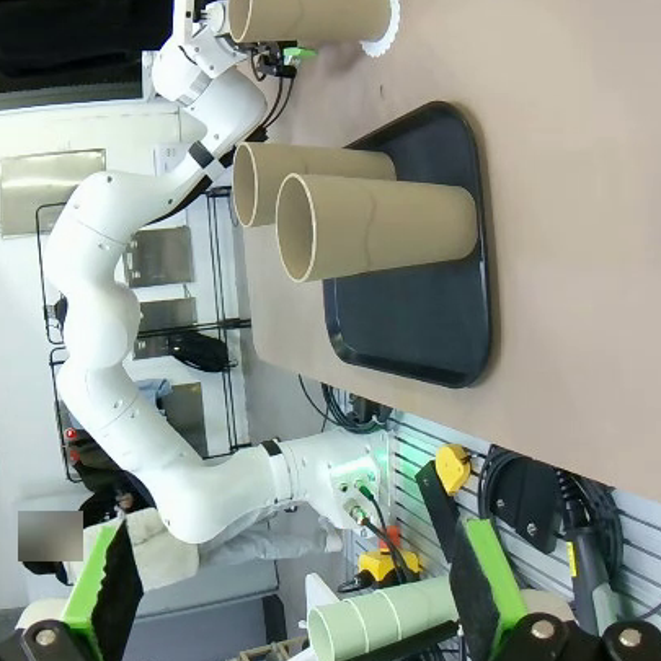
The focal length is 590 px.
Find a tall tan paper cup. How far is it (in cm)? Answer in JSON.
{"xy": [338, 226], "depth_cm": 42.4}
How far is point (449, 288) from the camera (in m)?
0.533
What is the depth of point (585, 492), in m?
0.551
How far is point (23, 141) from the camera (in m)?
3.898
